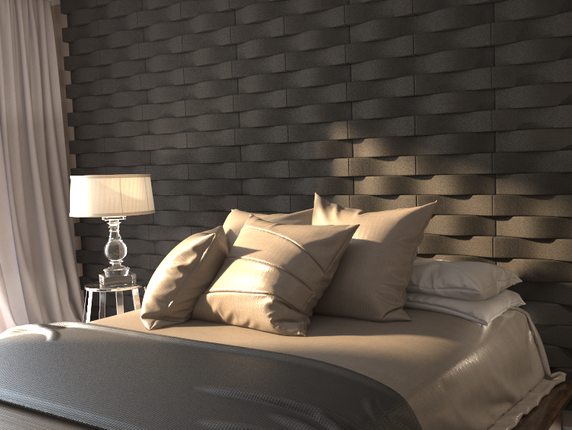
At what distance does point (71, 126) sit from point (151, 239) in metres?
1.11

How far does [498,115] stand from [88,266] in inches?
127

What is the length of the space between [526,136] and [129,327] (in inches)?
75.1

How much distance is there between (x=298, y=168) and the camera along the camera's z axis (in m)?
3.60

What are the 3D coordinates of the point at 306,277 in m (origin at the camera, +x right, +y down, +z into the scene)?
(0.08, 0.24, 2.48)

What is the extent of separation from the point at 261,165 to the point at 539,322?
5.98ft

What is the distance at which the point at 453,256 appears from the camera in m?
3.05

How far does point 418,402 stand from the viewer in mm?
1860

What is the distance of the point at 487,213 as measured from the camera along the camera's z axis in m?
2.93

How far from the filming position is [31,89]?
4744 mm

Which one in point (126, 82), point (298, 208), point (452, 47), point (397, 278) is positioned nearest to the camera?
point (397, 278)

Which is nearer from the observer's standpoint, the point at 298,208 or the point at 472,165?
the point at 472,165

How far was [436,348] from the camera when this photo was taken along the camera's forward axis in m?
2.21

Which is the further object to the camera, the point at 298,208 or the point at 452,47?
the point at 298,208

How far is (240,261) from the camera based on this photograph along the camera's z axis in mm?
2583

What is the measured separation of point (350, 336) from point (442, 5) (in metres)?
1.71

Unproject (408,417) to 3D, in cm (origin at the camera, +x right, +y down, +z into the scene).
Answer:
(34, 57, 175)

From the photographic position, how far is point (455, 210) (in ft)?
10.1

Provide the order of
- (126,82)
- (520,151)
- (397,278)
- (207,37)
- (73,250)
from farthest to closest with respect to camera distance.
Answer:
(73,250) → (126,82) → (207,37) → (520,151) → (397,278)

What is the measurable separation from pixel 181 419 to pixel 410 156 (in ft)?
6.38

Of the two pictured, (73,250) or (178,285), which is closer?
(178,285)

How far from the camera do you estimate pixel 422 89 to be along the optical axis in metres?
3.09

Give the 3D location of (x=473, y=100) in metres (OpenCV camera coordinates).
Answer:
(0.89, -0.55, 2.95)
